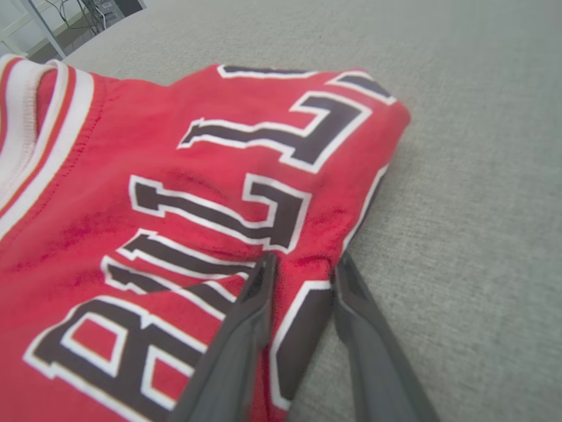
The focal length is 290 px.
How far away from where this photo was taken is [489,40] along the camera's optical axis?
124 mm

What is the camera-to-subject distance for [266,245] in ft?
0.309

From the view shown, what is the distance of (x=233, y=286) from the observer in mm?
91

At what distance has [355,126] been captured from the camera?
87 mm

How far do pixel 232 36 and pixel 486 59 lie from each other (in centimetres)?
19.5

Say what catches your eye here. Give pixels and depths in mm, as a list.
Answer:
- garment (161, 176): 106 mm

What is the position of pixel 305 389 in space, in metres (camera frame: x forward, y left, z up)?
(0.078, -0.007, -0.051)

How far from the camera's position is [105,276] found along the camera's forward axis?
10.4 centimetres

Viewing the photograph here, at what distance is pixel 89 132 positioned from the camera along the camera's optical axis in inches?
5.41

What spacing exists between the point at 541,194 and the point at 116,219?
0.465 ft

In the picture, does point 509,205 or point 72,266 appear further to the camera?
point 72,266

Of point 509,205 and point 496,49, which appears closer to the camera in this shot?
point 509,205

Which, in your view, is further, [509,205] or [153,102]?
[153,102]

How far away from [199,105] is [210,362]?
90 mm

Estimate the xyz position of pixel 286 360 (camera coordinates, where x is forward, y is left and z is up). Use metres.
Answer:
(0.077, -0.001, -0.041)

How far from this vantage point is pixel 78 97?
0.143 meters

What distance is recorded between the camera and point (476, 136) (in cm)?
9.8

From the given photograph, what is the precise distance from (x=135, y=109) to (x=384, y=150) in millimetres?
110
